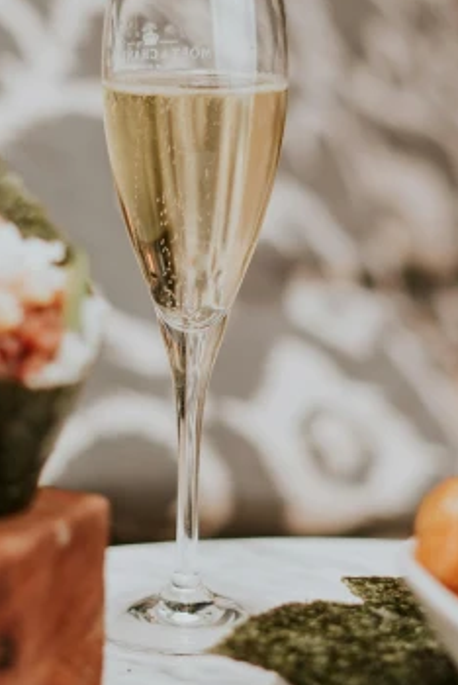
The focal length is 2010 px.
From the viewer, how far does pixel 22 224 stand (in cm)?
76

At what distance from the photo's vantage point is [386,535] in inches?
70.9

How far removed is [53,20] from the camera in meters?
1.86

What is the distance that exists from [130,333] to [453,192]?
585 mm

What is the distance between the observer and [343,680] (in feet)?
2.50

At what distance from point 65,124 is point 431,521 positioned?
3.78 ft

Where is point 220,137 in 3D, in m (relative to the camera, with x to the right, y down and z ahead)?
(0.00, -0.09, 0.91)

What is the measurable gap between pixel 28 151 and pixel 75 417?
0.90 feet

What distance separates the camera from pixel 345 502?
1.76 meters

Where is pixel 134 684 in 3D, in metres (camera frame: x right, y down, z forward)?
(-0.04, 0.14, 0.85)

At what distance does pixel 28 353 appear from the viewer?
0.70 m

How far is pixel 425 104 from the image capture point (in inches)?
86.5

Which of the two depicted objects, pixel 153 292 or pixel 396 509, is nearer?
pixel 153 292

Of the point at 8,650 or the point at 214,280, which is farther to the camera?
the point at 214,280

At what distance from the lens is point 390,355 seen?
1.87m

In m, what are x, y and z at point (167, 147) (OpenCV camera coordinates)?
(-0.03, -0.09, 0.91)

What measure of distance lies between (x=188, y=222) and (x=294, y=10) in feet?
3.95

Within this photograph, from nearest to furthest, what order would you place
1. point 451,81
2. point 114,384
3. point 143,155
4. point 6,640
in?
point 6,640 → point 143,155 → point 114,384 → point 451,81

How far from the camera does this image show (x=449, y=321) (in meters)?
2.17

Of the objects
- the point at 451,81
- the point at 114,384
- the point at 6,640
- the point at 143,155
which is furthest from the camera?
the point at 451,81

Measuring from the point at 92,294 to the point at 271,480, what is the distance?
1.00 meters

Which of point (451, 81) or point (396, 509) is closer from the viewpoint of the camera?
point (396, 509)

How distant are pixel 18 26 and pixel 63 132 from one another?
4.5 inches
